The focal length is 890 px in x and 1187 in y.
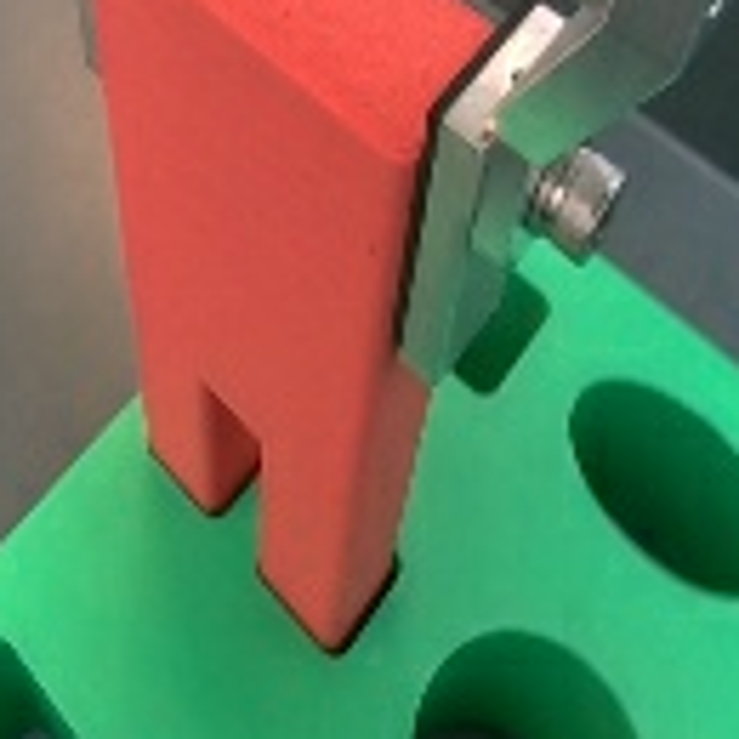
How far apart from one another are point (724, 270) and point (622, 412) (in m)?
0.107

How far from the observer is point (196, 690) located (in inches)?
7.83

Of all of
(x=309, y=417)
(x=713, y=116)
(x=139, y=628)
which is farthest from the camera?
(x=713, y=116)

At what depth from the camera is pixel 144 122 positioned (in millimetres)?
140

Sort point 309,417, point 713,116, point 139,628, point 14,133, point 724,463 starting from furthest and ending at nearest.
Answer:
point 713,116, point 14,133, point 724,463, point 139,628, point 309,417

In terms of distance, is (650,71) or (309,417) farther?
(309,417)

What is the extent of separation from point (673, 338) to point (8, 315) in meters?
0.209

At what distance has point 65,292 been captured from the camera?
0.299 m

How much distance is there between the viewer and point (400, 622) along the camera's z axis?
0.701ft

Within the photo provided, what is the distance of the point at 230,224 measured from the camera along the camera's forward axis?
0.138 metres

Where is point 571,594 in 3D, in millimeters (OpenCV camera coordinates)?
(47, 40, 223)

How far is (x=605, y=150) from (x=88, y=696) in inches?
10.21

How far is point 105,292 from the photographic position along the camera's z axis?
30.1 centimetres

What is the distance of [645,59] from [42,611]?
0.534 feet

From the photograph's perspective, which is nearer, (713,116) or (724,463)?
(724,463)

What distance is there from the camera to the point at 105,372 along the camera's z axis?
0.287 m

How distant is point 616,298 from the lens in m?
0.265

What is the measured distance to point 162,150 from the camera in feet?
0.461

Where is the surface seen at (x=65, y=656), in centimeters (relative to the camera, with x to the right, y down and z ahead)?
(-7.0, 5.0, 19.7)

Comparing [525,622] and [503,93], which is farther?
[525,622]

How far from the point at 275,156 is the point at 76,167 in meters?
0.227

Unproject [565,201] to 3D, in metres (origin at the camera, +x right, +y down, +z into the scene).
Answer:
(0.024, -0.016, 0.115)

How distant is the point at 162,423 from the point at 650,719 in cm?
12.2
